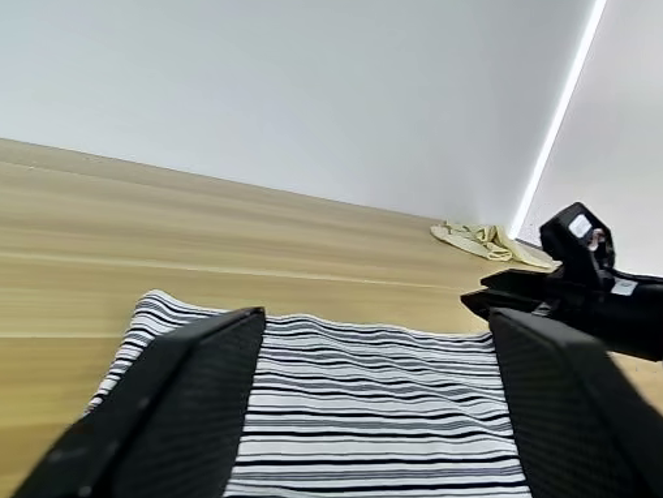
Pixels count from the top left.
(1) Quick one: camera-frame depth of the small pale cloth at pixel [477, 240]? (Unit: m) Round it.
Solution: 0.83 meters.
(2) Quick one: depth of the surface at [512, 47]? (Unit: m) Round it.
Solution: 0.83 meters.
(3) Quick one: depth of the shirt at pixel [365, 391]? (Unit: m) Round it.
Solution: 0.26 meters.
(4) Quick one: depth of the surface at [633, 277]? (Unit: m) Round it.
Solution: 0.27 meters.
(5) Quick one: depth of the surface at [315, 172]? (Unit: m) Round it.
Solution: 0.79 meters.
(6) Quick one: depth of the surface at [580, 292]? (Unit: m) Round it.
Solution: 0.28 meters.
